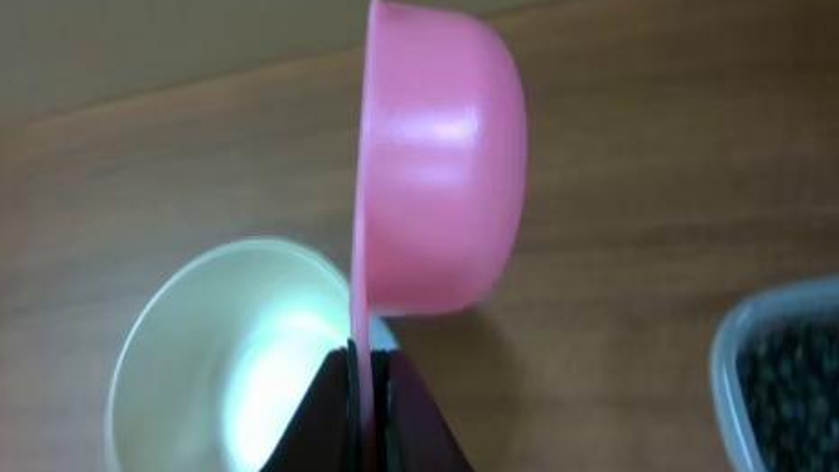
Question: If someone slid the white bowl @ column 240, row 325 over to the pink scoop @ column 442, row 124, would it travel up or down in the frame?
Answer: up

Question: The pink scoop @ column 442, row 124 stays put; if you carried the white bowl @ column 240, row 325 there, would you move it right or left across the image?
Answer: right

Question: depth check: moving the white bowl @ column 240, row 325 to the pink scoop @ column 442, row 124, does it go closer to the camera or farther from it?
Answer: closer

